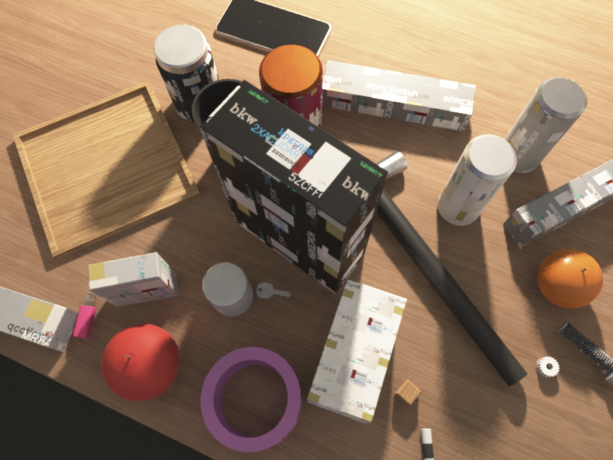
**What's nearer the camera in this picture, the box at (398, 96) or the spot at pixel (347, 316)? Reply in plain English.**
Of the two, the box at (398, 96) and the spot at pixel (347, 316), the one nearest the camera is the spot at pixel (347, 316).

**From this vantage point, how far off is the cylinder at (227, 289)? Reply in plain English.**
From where the picture was taken, the cylinder at (227, 289) is about 55.9 cm away.

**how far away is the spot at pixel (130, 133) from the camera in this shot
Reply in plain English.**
The camera sees the spot at pixel (130, 133) at a depth of 69.6 cm.

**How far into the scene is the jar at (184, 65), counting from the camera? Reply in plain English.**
The jar at (184, 65) sits 59.5 cm from the camera.

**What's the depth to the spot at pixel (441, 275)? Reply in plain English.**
By my estimate, the spot at pixel (441, 275) is 59.7 cm from the camera.

